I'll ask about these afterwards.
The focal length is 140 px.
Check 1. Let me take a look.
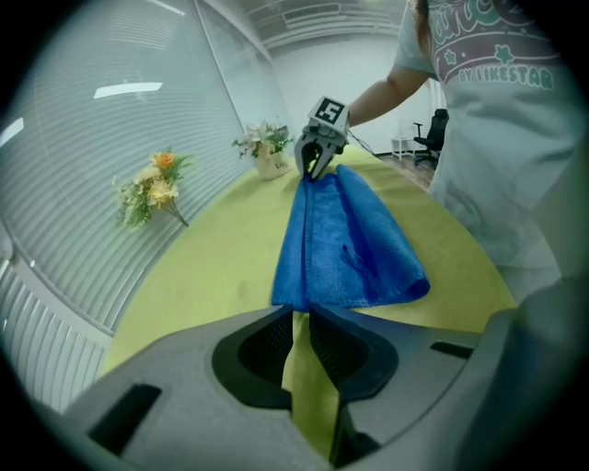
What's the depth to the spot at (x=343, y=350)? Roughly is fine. 0.06 m.
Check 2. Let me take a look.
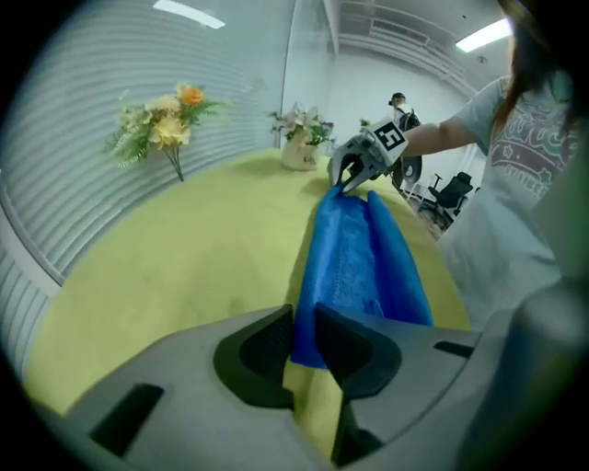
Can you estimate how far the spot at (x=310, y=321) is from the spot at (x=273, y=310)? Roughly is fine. 0.03 m.
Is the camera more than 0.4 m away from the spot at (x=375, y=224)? No.
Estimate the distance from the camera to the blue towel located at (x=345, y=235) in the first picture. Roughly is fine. 0.16 m.
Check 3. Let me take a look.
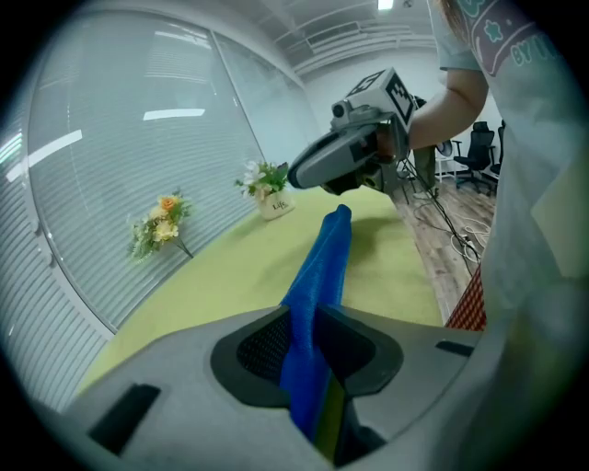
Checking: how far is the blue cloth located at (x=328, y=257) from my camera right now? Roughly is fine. 0.14 m.
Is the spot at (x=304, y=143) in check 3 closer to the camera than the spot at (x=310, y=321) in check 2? No.
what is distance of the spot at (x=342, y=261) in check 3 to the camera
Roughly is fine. 0.14 m.
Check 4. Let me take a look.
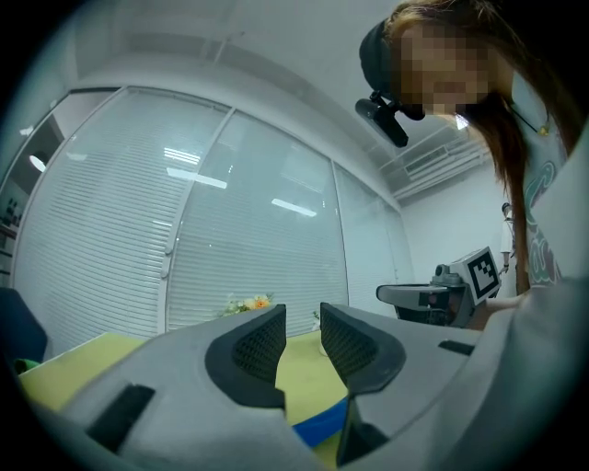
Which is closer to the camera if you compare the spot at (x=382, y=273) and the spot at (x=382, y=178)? The spot at (x=382, y=273).
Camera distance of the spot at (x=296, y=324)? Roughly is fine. 0.69 m.
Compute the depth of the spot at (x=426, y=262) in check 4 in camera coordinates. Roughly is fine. 2.02 m.
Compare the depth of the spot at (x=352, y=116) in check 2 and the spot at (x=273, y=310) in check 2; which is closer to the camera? The spot at (x=273, y=310) in check 2.
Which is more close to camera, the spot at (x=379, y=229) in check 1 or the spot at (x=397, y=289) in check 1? The spot at (x=397, y=289) in check 1.
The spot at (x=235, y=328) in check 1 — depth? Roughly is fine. 0.07 m.
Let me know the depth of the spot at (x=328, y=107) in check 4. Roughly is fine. 1.66 m.
